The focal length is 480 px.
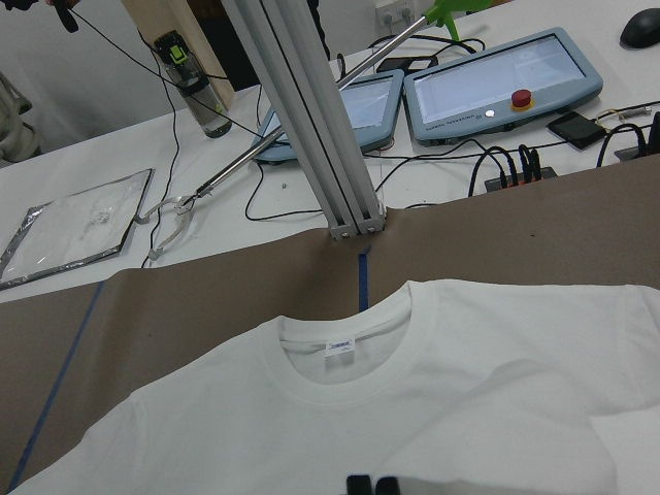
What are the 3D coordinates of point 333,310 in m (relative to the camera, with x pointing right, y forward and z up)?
(0.003, 0.523, -0.071)

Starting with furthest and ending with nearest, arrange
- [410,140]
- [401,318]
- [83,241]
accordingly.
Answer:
[83,241] > [410,140] > [401,318]

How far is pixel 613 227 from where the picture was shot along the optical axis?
472 mm

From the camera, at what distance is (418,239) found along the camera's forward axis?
21.60 inches

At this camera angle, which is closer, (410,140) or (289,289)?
(289,289)

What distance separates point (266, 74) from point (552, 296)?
336 mm

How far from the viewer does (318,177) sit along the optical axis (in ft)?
1.711

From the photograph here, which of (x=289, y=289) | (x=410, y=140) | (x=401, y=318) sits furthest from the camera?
(x=410, y=140)

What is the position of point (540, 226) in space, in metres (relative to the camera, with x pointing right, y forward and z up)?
(0.221, 0.504, 0.021)

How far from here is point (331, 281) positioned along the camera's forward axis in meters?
0.552

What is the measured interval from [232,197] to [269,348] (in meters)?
0.471

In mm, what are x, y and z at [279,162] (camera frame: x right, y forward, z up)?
(-101, 943, 165)

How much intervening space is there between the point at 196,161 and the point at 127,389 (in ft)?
2.057

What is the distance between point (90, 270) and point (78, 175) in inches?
16.12

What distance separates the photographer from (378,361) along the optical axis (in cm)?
46.3

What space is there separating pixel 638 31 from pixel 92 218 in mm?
1110

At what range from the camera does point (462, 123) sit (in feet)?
2.580

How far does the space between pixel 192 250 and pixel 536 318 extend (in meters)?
0.610

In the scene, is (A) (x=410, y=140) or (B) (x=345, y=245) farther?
(A) (x=410, y=140)

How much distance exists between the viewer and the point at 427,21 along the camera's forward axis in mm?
935

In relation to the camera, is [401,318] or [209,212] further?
[209,212]

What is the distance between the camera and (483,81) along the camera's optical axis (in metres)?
0.843

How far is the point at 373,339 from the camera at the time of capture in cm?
48.1
